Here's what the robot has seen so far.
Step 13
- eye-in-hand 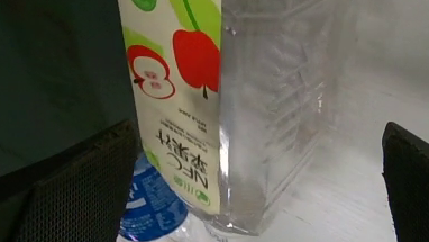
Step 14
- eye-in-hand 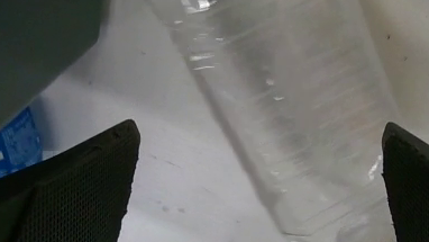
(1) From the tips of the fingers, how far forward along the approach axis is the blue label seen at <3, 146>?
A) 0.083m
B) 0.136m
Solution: A) 0.083m
